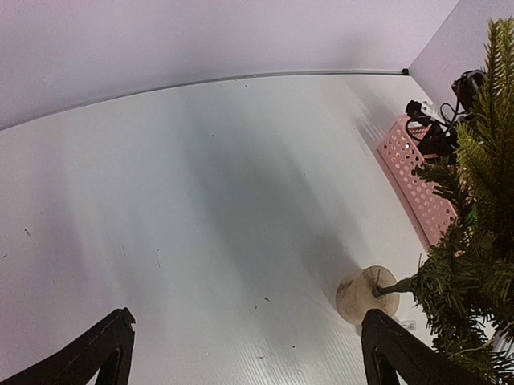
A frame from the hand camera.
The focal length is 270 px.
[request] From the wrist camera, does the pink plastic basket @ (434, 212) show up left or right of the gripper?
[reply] My answer: right.
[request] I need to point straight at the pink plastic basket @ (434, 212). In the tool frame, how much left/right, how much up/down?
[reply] It's 316 millimeters to the right and 119 millimeters down in the gripper's frame.
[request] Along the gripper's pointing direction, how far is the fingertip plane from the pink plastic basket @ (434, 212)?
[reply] I'd say 277 millimeters.
